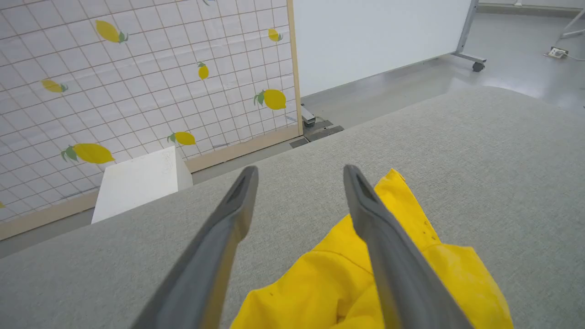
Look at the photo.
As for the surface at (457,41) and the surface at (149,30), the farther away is the surface at (457,41).
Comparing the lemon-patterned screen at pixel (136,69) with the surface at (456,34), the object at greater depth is the surface at (456,34).
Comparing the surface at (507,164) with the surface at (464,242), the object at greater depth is the surface at (507,164).
